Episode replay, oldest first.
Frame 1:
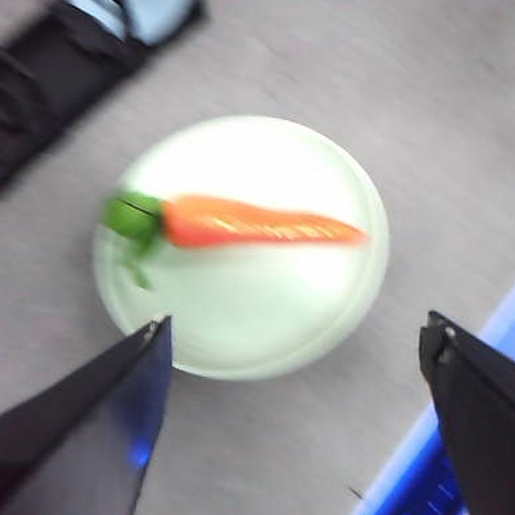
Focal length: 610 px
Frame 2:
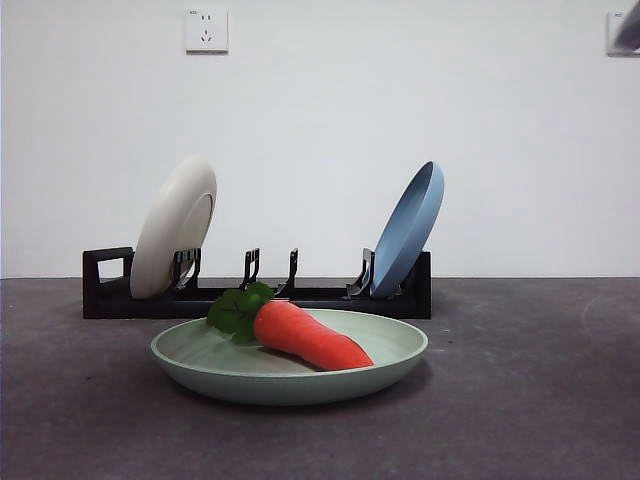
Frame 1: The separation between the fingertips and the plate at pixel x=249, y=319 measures 29.7 centimetres.
